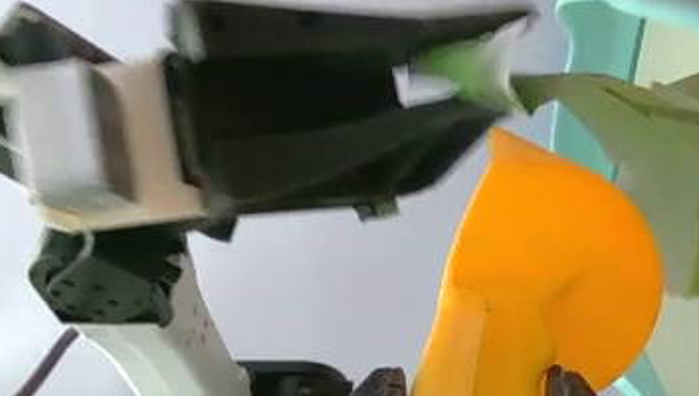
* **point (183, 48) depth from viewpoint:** 31.6cm.
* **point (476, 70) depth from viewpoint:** 31.2cm.
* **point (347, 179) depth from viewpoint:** 33.4cm.
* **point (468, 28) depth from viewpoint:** 31.2cm.
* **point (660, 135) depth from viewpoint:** 22.4cm.
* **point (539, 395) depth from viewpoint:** 11.7cm.
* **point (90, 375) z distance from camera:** 107.6cm.
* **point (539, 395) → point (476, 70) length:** 20.9cm.
